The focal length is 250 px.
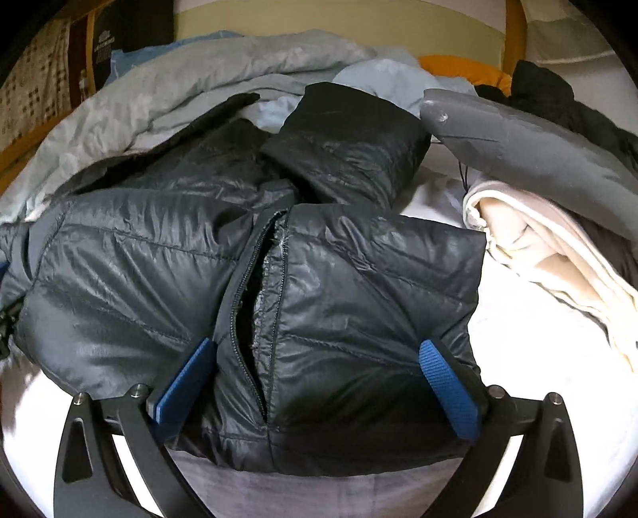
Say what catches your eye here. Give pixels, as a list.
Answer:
- white sheet (537, 351)

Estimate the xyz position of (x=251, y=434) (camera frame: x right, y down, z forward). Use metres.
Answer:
(-0.030, 0.074, 0.088)

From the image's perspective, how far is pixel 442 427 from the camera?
85 millimetres

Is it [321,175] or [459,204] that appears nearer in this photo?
[321,175]

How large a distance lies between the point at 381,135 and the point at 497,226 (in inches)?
5.91

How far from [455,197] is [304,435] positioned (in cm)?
28.8

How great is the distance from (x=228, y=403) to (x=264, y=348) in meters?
0.03

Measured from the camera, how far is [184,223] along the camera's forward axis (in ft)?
0.43

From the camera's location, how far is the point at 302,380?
0.10m

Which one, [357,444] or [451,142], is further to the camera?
[451,142]

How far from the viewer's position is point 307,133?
243 mm

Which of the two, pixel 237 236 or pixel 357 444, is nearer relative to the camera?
pixel 357 444

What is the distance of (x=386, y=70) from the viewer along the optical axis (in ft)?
1.35

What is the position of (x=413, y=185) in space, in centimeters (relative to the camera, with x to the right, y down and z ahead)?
(11.4, -10.1, 27.0)

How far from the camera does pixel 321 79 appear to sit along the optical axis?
51.2 centimetres

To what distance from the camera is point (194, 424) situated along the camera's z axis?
0.08 metres

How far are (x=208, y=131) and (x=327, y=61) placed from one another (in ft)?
1.31

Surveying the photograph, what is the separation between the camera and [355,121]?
246 mm
